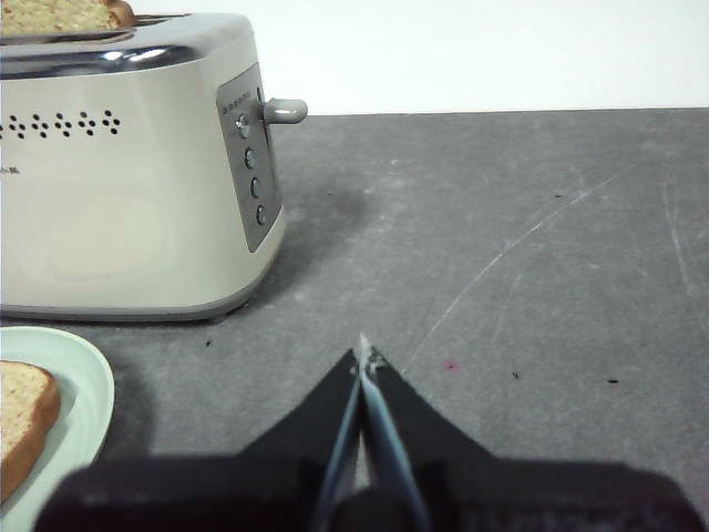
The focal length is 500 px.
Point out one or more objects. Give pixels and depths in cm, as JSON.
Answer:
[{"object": "side lever", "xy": [283, 109], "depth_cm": 34.4}]

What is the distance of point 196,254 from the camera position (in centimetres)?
31.3

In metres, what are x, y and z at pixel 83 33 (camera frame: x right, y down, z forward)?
(-0.169, -0.139, 0.302)

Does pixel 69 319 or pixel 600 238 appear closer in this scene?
pixel 69 319

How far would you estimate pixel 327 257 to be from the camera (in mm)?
417

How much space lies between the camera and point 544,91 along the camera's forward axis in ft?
2.30

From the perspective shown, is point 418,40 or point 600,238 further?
point 418,40

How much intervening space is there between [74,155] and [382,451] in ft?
0.85

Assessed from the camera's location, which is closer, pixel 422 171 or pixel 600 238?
pixel 600 238

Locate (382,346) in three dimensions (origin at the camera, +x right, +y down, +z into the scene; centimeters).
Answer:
(1.2, 5.3, 32.1)

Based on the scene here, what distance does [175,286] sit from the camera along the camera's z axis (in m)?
0.32

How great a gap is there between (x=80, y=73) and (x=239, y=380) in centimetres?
18.7

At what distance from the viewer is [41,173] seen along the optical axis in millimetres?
282

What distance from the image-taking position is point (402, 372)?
29.9 centimetres

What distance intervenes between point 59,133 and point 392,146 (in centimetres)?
41.9

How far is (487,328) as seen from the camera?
0.33 metres

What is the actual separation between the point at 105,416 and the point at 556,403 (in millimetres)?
241

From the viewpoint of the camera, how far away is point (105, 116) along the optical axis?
0.862 feet
